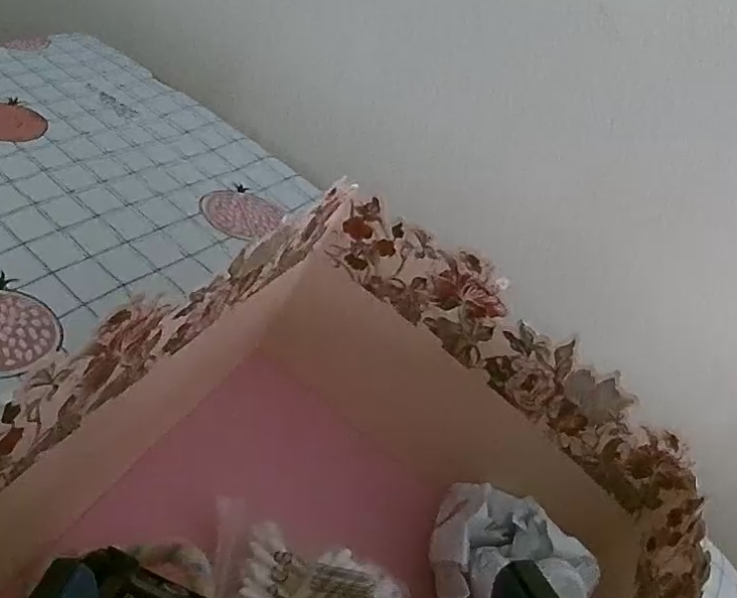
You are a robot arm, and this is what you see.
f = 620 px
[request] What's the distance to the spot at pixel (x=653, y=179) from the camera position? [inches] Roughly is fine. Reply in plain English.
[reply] The camera is separated from the spot at pixel (x=653, y=179) by 18 inches.
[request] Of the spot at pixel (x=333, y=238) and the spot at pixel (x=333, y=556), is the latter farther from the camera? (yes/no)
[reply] No
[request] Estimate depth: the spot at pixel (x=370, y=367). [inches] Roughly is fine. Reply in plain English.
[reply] Along the camera's viewing axis, the spot at pixel (x=370, y=367) is 13 inches out.
